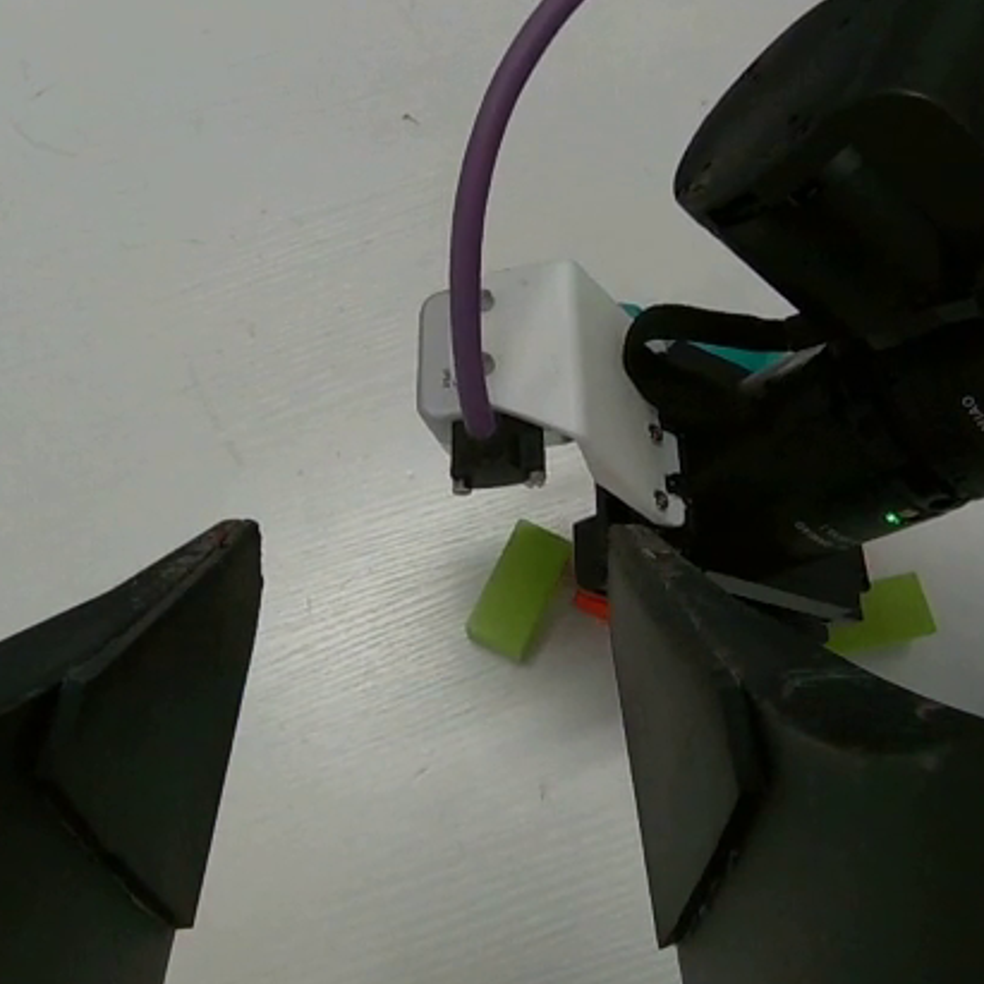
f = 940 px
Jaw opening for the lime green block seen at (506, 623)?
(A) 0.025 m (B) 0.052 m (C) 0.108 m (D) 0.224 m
A
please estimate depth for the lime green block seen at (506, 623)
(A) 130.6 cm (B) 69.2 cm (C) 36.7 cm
C
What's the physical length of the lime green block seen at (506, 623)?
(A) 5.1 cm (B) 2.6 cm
A
